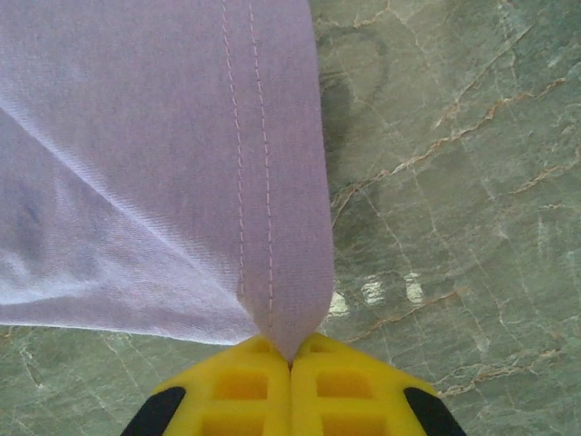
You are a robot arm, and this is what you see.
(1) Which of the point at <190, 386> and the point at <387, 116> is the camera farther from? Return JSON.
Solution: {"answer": "point at <387, 116>"}
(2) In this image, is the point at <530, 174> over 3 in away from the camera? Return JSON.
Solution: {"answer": true}
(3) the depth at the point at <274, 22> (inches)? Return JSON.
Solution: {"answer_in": 3.9}
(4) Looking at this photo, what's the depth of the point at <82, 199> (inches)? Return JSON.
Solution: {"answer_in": 4.4}
